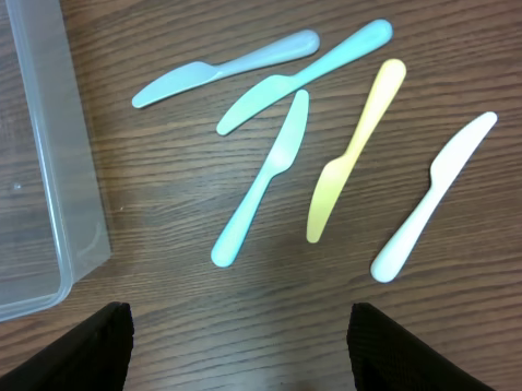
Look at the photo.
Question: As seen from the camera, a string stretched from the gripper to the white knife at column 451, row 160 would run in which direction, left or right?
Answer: Right.

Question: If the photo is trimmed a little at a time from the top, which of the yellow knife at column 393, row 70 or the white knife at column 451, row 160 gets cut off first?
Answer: The yellow knife.

